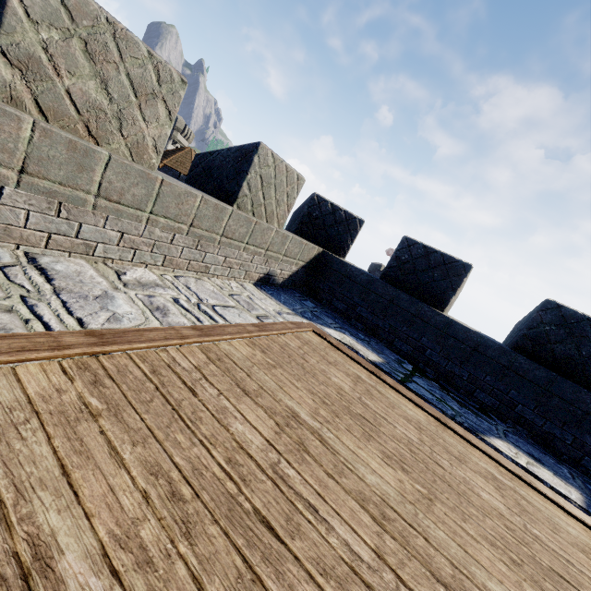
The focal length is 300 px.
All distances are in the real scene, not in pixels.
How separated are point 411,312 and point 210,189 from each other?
13.2 feet

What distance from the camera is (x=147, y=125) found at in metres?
2.93

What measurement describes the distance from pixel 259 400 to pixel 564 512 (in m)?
3.16

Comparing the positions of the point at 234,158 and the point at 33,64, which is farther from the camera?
the point at 234,158

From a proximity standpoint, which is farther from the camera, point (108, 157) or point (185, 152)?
point (185, 152)

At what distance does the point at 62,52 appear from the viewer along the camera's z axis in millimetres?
2258

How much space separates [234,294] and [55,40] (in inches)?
111

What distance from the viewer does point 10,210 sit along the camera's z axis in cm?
228

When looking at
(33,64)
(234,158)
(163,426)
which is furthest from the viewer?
(234,158)

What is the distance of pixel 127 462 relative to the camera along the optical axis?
128 cm

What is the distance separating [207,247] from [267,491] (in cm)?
313

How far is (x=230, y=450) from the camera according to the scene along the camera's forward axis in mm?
1592

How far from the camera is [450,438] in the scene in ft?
10.2

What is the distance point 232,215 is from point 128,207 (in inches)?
52.8

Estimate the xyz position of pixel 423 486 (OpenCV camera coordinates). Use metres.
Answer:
(0.91, 1.36, 2.11)

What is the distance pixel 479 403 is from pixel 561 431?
1.04m

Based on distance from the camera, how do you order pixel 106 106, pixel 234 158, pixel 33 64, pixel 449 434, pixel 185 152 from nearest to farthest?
pixel 33 64
pixel 106 106
pixel 449 434
pixel 234 158
pixel 185 152

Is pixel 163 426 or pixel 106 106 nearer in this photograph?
pixel 163 426

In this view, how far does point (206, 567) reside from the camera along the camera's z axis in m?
1.06

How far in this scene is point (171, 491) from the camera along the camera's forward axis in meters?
1.25

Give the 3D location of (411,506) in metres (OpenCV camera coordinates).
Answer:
(0.73, 1.33, 1.86)

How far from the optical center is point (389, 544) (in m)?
1.52

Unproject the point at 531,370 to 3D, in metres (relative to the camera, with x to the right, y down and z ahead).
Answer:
(3.60, 1.15, 4.51)
